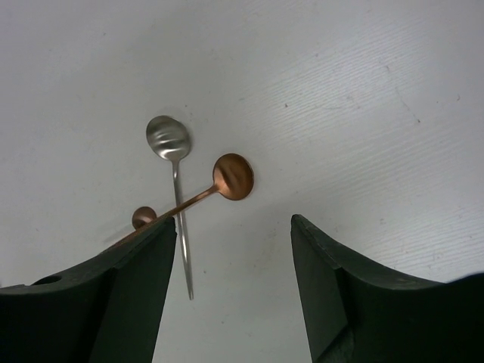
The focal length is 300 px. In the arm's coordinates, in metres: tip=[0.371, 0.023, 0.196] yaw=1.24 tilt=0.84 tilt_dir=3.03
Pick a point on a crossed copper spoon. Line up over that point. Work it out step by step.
Crossed copper spoon: at (233, 175)
Going straight down, the gripper lands at: (276, 191)
Gap right in the image ≈ -0.043 m
Gap up in the image ≈ 0.018 m
Image right, in the arm's axes = (cos(yaw), sin(yaw)) = (cos(1.24), sin(1.24)) = (0.325, 0.946)
Image up, in the arm's axes = (-sin(yaw), cos(yaw)) = (-0.946, 0.325)
Move = gap right · image right + gap up · image up = -0.043 · (0.325, 0.946) + 0.018 · (-0.946, 0.325) = (-0.031, -0.035) m
Goal = tip + move = (0.371, 0.023) + (-0.031, -0.035) = (0.340, -0.012) m
Distance to move = √((-0.031)² + (-0.035)²) = 0.047 m
Lined up already (within 0.02 m)? 0.047 ≥ 0.02, so no
